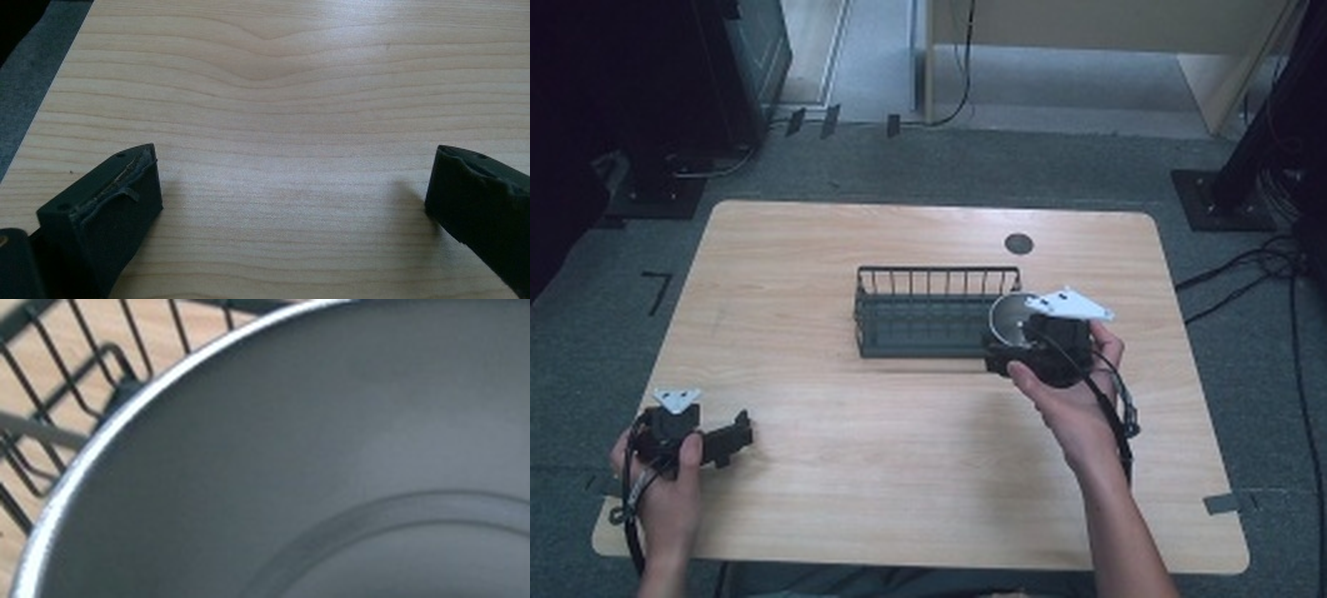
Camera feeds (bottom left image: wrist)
3D distance between the surface at (41,389) and the surface at (1,438): 5 in.
distant one of the surface at (202,326), the surface at (1,438): The surface at (202,326).
range to the surface at (41,389): 16 in.
the surface at (7,438) camera distance: 11 in.
measured depth of the surface at (15,311): 11 in.
real distance the surface at (202,326) to the surface at (15,311): 7 in.
